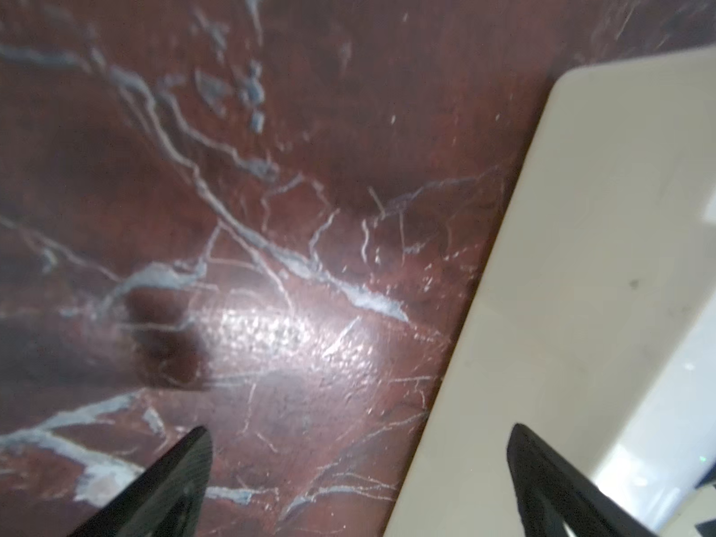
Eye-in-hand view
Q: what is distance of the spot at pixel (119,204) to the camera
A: 77 millimetres
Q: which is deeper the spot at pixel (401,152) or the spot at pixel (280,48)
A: The spot at pixel (401,152)
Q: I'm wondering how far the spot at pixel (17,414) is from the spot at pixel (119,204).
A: 69 millimetres
